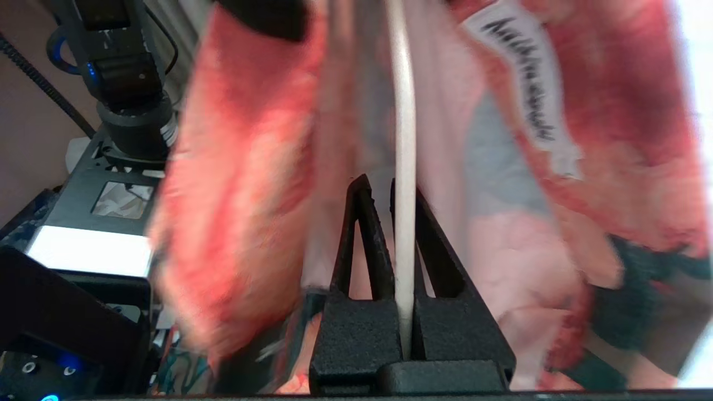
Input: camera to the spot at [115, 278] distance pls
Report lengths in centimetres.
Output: Approximately 42.0 cm.
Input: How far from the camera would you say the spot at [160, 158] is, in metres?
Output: Approximately 0.502 m.
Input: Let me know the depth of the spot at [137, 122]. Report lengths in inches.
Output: Approximately 18.0 in.
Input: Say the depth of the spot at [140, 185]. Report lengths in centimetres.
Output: Approximately 49.7 cm.
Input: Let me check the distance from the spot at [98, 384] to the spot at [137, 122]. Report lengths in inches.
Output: Approximately 11.9 in.
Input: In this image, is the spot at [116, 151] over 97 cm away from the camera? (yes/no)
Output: No.
